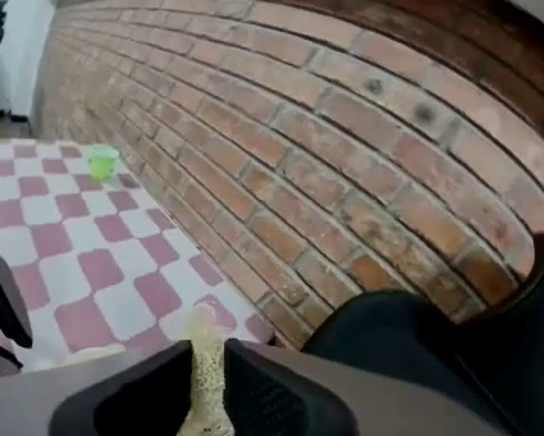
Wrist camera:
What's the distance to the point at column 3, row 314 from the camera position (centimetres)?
11 centimeters.

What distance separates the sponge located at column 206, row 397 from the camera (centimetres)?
10 centimeters.

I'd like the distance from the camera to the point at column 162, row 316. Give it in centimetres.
33 centimeters.

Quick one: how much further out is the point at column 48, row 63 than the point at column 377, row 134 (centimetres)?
80 centimeters.

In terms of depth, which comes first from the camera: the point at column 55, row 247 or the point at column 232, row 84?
The point at column 55, row 247.

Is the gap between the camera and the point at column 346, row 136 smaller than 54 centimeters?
Yes.

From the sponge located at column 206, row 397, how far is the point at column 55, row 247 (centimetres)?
39 centimeters.

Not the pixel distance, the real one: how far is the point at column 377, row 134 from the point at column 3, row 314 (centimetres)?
51 centimeters.

